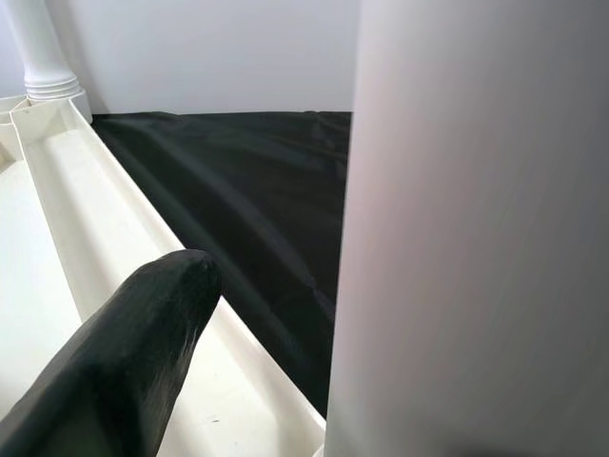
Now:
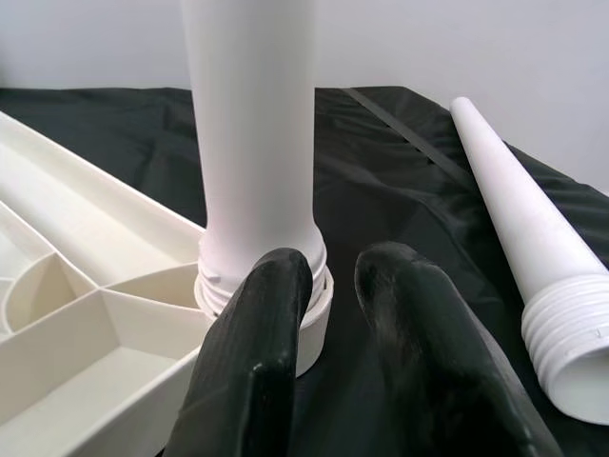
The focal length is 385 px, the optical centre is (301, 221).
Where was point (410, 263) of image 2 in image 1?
on the gripper
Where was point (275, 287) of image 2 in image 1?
on the gripper
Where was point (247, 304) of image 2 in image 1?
on the gripper
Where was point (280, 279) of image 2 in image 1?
on the gripper
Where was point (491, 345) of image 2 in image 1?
on the gripper
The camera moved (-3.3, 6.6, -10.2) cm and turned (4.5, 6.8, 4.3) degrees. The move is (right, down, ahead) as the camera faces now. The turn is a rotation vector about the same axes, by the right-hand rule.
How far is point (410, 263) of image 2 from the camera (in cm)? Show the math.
Match in image 1: it moves with the camera, so can't triangulate
Depth: about 7.8 cm
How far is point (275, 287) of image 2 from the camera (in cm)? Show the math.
Match in image 1: it moves with the camera, so can't triangulate
Depth: about 7.2 cm
